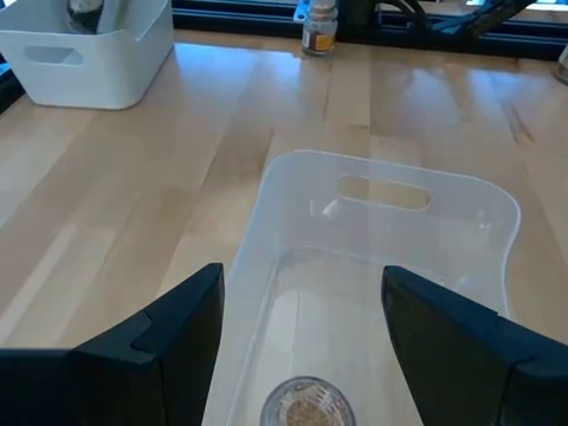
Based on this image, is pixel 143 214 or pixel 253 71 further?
pixel 253 71

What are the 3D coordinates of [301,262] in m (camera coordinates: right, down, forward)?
(0.012, 0.035, 0.278)

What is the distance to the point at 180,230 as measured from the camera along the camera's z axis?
0.956 ft

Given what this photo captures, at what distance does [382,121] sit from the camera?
400 mm

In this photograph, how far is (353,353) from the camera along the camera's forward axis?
0.234 metres

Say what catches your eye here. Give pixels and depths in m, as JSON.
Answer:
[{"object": "small grey-brown jar", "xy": [305, 406], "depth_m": 0.151}]

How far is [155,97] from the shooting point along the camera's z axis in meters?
0.415

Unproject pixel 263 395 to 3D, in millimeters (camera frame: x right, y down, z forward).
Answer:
(-12, 103, 214)

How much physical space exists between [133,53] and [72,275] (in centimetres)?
23.0

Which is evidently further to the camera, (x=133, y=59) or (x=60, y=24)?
(x=60, y=24)

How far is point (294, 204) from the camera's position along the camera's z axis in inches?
10.27

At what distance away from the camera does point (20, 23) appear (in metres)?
0.378

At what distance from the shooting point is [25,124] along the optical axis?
37.2 centimetres

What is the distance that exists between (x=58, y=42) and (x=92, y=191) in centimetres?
14.7

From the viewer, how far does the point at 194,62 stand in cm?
47.2

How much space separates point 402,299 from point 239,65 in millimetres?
435

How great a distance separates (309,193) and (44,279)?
0.635 feet

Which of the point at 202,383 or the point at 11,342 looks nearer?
the point at 202,383
